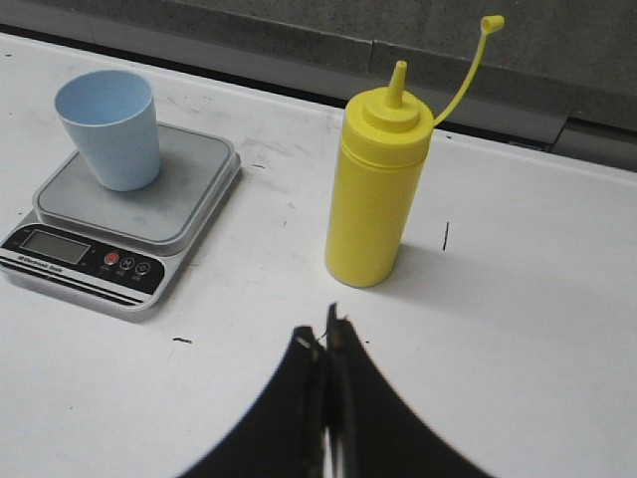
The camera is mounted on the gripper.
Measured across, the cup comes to 6.9 centimeters.
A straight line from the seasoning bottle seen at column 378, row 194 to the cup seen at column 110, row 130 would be 20.8 centimeters long.
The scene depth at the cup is 37.4 centimeters.
